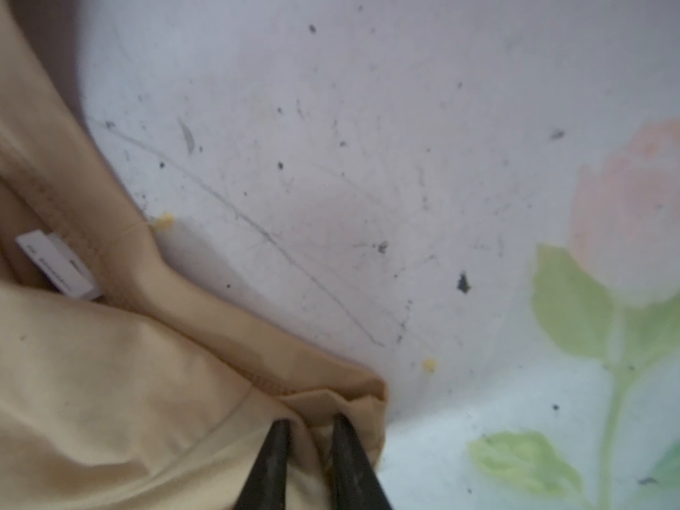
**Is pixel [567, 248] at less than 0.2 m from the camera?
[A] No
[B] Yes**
[B] Yes

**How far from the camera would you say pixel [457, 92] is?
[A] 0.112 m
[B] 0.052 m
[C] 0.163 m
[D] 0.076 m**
[D] 0.076 m

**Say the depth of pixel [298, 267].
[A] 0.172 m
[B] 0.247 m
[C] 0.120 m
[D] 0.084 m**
[D] 0.084 m

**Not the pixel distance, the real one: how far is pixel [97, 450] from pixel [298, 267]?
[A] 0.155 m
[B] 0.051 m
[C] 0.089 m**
[C] 0.089 m

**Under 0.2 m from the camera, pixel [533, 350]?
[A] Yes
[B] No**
[A] Yes

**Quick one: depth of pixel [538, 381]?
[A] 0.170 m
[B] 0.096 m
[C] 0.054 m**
[B] 0.096 m

